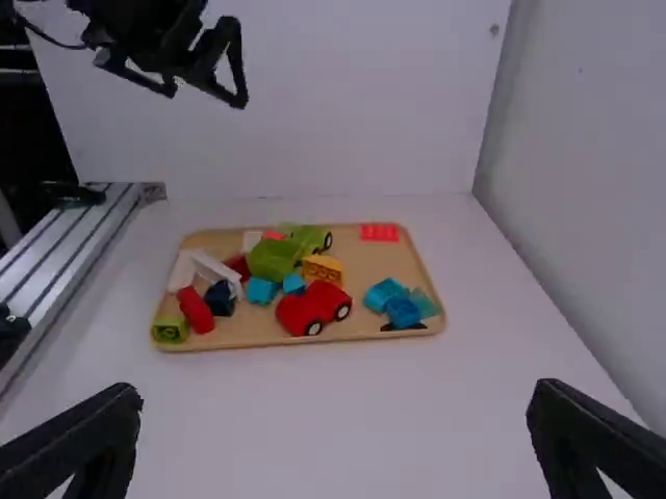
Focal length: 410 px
Input: With the photo rotated by two full turns, is the red car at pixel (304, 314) to the left or right of the red block at pixel (195, 309)?
Output: right
Input: If the camera were pointing due north, would the red car be east or west of the red block at pixel (195, 309)?
Output: east
